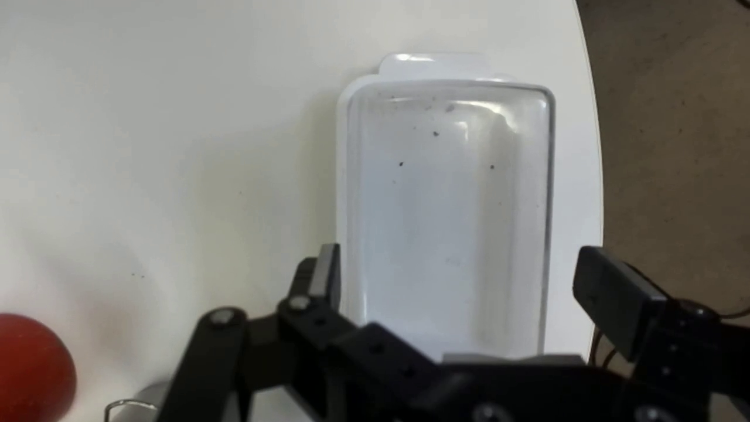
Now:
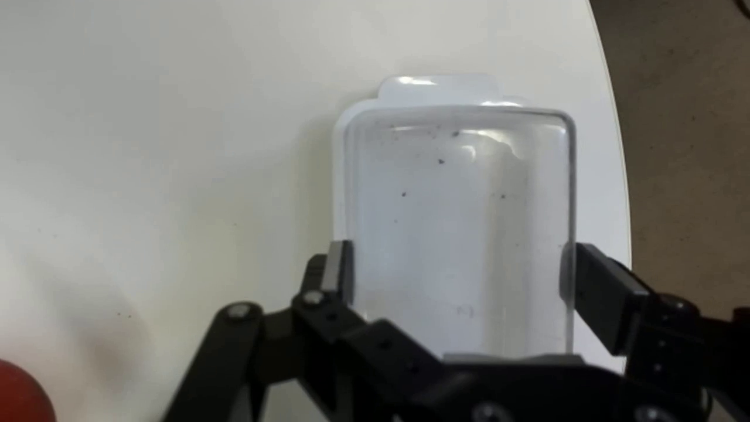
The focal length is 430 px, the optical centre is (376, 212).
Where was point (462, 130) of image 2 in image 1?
[455, 102]
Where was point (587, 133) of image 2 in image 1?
[566, 109]
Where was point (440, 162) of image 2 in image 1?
[435, 134]
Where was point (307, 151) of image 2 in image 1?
[311, 123]
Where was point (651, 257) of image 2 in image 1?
[635, 238]
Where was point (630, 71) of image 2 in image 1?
[622, 55]
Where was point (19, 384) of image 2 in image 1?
[40, 338]
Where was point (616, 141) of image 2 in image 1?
[598, 118]
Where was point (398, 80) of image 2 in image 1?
[397, 57]
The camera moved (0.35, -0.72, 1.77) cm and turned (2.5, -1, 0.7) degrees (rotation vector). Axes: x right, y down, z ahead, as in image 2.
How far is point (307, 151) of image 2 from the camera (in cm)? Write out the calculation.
In image 1: (311, 123)
Lens distortion: small
Corrected for the turn = (311, 123) rotated by (-2.5, 1, -0.7) degrees = (318, 143)
Disparity in x = 318 − 307 = 11 px
Pixels from centre = 318 − 376 = -58 px
Depth = (focal length × move right − pixels from centre × move ahead) / disparity = (430 × 0.35 − (-58) × 1.77) / 11 = (150.5 − (-102.66)) / 11 = 253.16 / 11 = 23.0 cm
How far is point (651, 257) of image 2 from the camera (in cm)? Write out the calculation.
In image 1: (635, 238)
Lens distortion: small
Corrected for the turn = (635, 238) rotated by (-2.5, 1, -0.7) degrees = (647, 254)
Disparity in x = 647 − 651 = -4 px, too small to triangulate
Depth ≈ 101.9 cm
